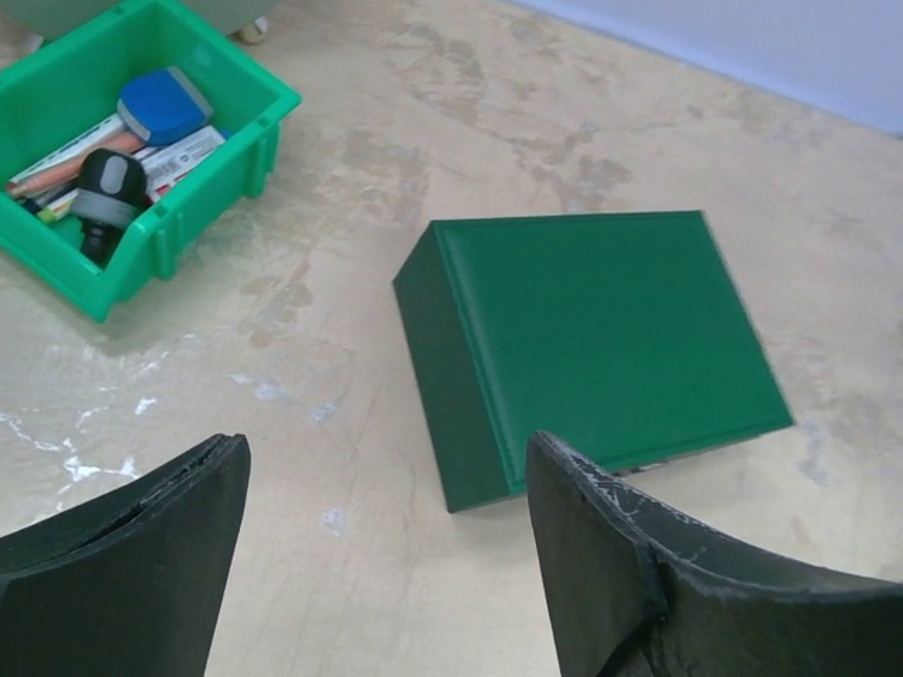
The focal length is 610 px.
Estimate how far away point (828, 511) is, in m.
0.505
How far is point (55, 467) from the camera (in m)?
0.333
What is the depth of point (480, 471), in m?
0.351
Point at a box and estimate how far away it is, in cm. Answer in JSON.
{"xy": [580, 332], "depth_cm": 37.4}
